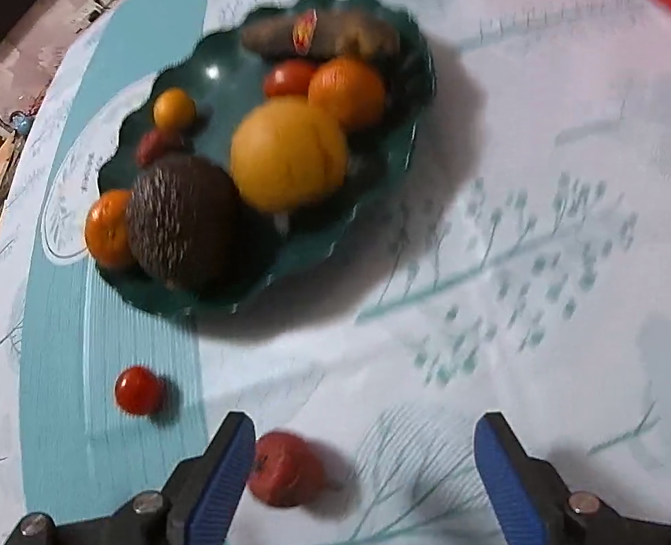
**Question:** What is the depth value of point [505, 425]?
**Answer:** 0.100 m.

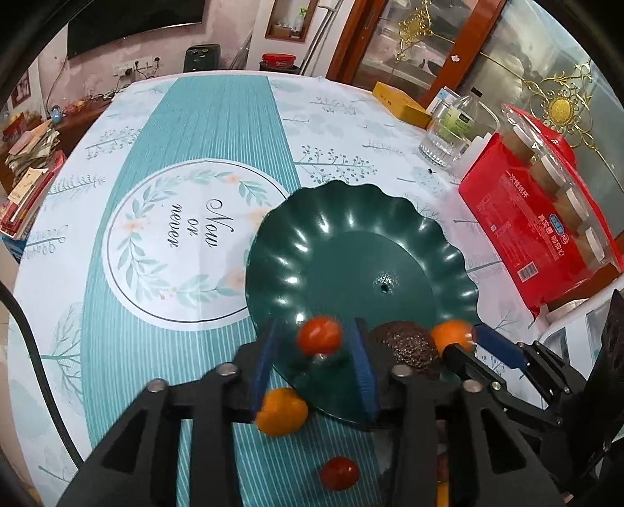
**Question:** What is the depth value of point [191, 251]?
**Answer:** 0.192 m.

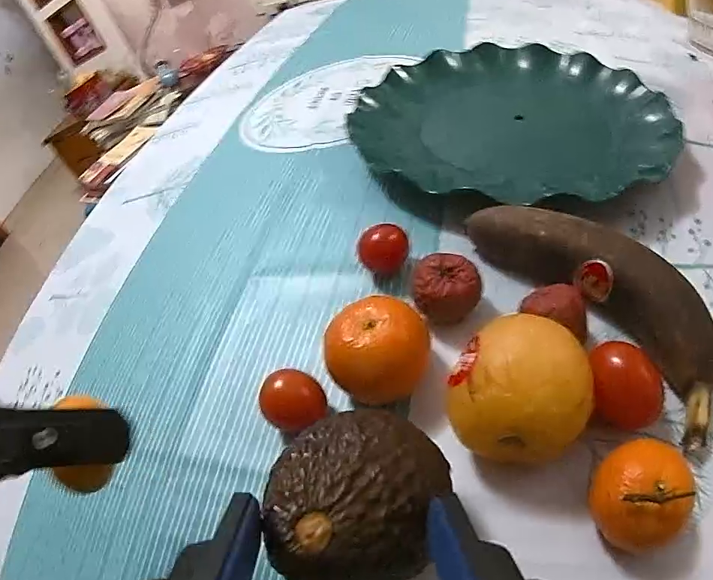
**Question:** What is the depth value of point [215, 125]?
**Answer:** 0.465 m.

